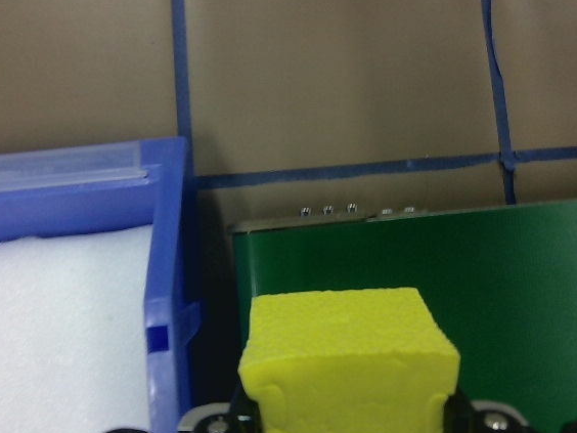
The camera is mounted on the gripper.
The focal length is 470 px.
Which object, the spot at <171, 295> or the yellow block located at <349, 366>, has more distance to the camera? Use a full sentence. Between the spot at <171, 295> and the yellow block located at <349, 366>, the object deeper in the scene is the spot at <171, 295>.
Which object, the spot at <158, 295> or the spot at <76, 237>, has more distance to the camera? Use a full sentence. Between the spot at <158, 295> and the spot at <76, 237>, the object deeper in the scene is the spot at <76, 237>.
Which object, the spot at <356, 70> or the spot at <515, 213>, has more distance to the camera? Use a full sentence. Between the spot at <356, 70> and the spot at <515, 213>, the object deeper in the scene is the spot at <356, 70>.
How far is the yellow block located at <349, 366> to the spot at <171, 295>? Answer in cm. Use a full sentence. The straight-line distance between the yellow block located at <349, 366> and the spot at <171, 295> is 9.9 centimeters.
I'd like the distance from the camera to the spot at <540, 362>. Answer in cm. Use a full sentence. By my estimate, the spot at <540, 362> is 26.7 centimeters from the camera.
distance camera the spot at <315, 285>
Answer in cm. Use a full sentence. The spot at <315, 285> is at a depth of 26.3 centimeters.
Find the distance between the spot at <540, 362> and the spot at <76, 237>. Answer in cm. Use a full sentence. The distance of the spot at <540, 362> from the spot at <76, 237> is about 28.5 centimeters.
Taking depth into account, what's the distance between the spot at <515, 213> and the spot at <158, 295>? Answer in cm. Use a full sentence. The real-world distance between the spot at <515, 213> and the spot at <158, 295> is approximately 20.6 centimeters.
